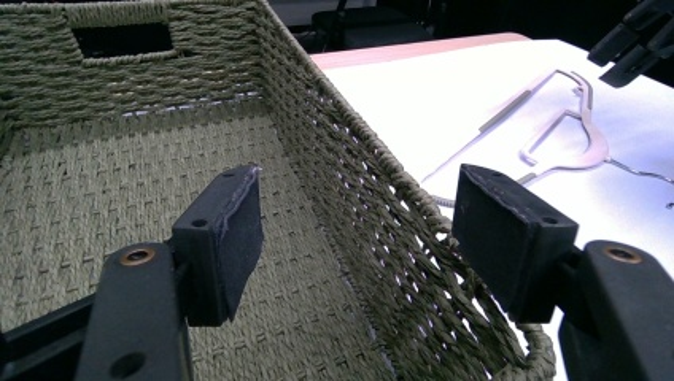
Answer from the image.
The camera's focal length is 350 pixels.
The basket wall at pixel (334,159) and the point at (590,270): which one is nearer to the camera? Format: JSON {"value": "point at (590,270)"}
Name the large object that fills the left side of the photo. It is an olive-green woven basket.
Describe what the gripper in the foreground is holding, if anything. The gripper doesn't appear to be holding anything, as its fingers are open.
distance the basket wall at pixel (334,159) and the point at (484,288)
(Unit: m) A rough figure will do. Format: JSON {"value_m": 0.14}
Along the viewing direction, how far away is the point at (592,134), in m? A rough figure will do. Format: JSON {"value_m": 0.42}
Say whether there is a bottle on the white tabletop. No, there is no bottle in view on the white tabletop.
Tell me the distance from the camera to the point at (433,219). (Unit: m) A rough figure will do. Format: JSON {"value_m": 0.15}
